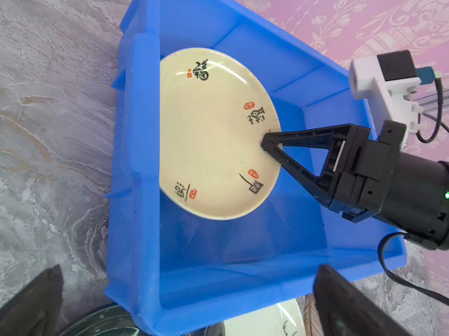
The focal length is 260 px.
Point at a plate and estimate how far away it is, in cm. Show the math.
Pixel: (212, 136)
Opposite edges: (219, 219), (220, 52)
Span in pixels = √((220 - 219)² + (219 - 52)²) = 167 px
True span ≈ 15.1 cm
Distance = focal length · true span / span in pixels = 260 · 15.1 / 167 = 23.5 cm
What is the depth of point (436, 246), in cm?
18.9
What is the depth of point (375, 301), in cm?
43.5
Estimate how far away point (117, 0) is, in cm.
29.5
